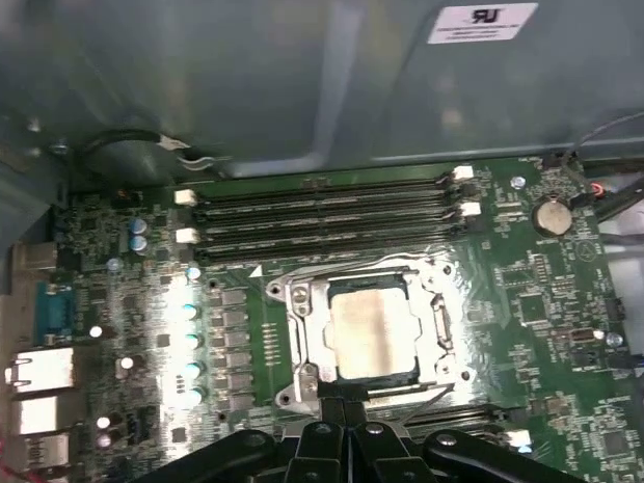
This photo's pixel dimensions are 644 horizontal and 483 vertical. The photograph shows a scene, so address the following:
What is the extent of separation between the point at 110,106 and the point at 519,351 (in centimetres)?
23.0

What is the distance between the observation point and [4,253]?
6.50 inches

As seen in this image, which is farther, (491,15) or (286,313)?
(286,313)

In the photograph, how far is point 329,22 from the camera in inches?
4.98

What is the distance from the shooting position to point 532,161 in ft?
0.819

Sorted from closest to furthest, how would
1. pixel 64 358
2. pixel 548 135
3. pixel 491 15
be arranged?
pixel 491 15 → pixel 64 358 → pixel 548 135

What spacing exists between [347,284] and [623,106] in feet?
0.540

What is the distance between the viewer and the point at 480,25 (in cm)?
13.4

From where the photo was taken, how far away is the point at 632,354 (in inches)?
9.53

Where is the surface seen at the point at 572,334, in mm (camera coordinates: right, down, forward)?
(139, 52, 226)

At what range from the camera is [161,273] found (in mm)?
218

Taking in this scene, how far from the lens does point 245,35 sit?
128 millimetres

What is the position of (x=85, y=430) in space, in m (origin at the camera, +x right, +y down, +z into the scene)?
(-0.116, 0.093, 0.197)

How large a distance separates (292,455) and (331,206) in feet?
0.480

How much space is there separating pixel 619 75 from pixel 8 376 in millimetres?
291

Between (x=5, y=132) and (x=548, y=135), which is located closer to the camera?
(x=5, y=132)

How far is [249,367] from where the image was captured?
0.690ft

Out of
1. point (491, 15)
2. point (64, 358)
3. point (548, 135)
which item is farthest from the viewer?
point (548, 135)

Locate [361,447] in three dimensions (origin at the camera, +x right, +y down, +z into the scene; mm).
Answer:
(10, 53, 105)

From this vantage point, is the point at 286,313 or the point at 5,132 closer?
the point at 5,132

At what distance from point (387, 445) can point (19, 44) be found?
0.154 m

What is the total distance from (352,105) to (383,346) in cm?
11.9

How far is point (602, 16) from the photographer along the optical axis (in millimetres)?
136
